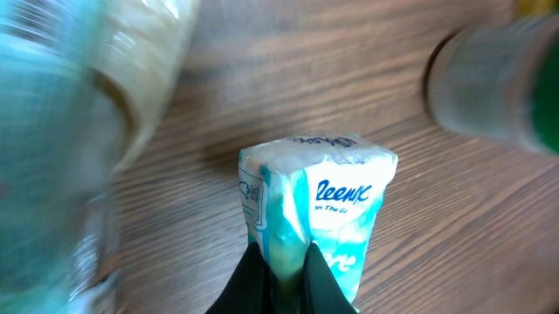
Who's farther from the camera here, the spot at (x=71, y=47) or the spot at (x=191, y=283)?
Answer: spot at (x=191, y=283)
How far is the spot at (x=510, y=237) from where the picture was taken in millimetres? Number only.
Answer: 253
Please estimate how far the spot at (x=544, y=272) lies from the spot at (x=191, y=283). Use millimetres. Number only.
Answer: 347
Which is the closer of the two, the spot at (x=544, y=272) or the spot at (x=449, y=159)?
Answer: spot at (x=449, y=159)
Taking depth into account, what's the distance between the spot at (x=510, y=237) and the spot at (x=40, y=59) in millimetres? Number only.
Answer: 344
